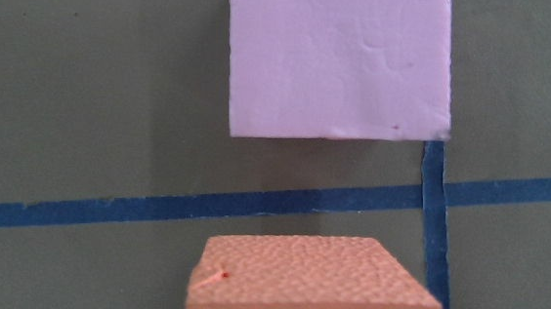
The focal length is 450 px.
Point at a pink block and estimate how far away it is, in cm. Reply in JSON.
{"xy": [342, 10], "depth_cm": 12.7}
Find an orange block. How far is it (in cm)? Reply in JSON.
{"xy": [250, 280], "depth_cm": 10.5}
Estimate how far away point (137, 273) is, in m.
0.19
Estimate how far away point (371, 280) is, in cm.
10.7
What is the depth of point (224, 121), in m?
0.19
